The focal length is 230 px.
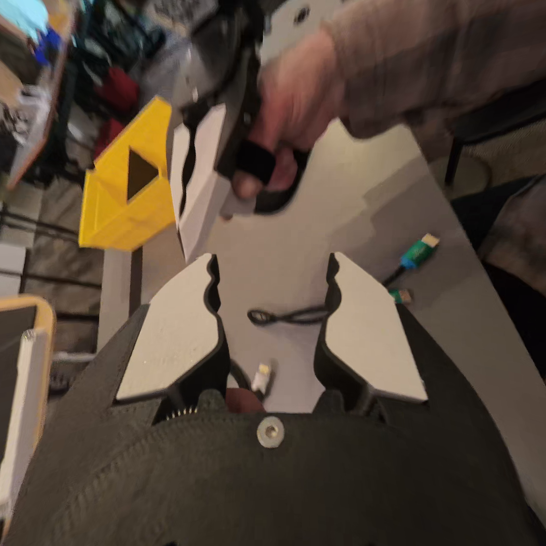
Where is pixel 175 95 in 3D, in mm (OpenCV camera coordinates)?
(-74, -135, 174)

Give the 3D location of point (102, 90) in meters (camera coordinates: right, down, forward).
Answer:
(-1.961, -2.095, 2.631)

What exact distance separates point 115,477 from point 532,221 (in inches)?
14.97

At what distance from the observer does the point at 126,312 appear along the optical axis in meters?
0.534

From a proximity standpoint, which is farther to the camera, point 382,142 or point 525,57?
point 382,142

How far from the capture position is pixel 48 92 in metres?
1.871

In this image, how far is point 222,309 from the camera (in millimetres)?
384

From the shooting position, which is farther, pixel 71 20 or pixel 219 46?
pixel 71 20

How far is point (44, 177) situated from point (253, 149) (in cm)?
329.7

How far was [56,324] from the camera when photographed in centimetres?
260.6

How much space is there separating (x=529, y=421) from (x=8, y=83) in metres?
3.158

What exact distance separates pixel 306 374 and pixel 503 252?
255 mm

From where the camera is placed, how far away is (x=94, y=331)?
6.945ft

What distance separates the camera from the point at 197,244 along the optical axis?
15.7 cm

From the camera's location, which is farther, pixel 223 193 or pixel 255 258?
pixel 255 258

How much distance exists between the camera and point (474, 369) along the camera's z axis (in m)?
0.210

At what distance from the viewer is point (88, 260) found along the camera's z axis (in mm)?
2538
